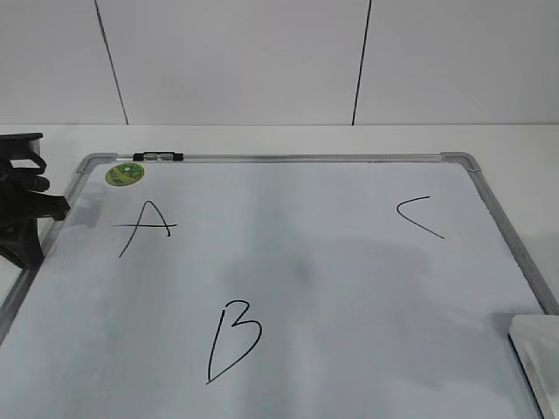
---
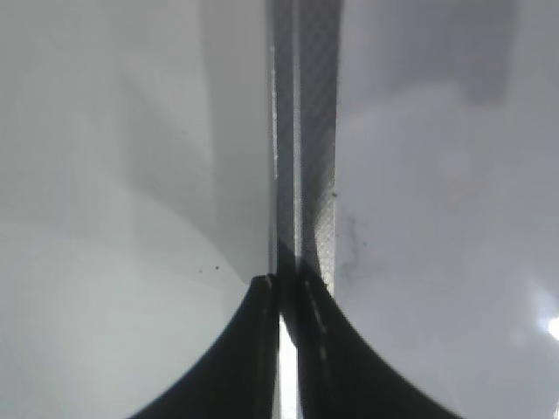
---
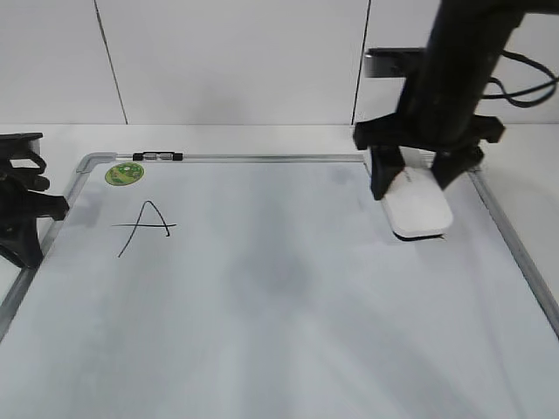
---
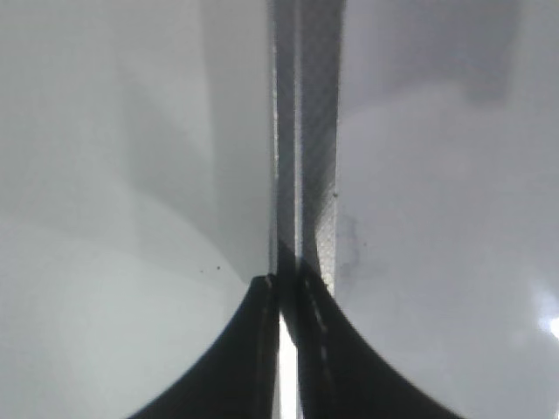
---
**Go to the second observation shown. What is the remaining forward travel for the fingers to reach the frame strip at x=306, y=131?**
9 mm

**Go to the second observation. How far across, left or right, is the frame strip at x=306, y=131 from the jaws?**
right by 4 mm

